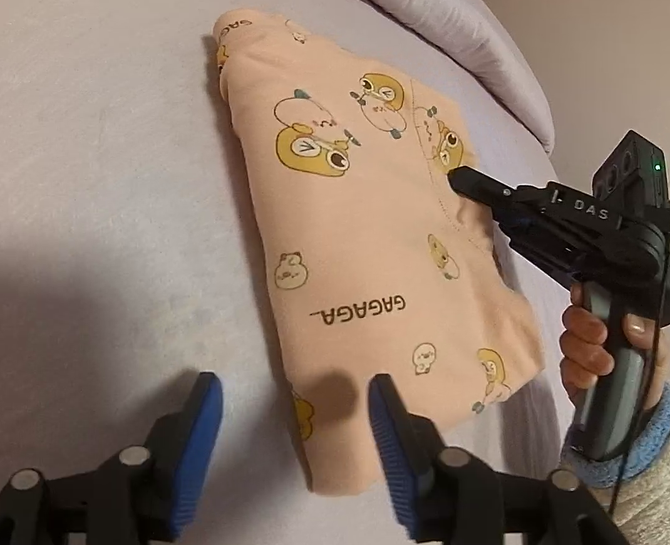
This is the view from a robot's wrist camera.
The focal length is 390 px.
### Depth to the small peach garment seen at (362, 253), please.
about 15.1 cm

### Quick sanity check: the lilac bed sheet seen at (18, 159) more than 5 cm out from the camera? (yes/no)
yes

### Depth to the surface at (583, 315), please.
about 20.3 cm

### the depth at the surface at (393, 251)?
about 16.2 cm

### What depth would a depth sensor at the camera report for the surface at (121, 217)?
about 12.0 cm

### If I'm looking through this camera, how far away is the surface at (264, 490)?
about 11.9 cm

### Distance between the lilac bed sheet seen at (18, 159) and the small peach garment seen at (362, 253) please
about 13.8 cm

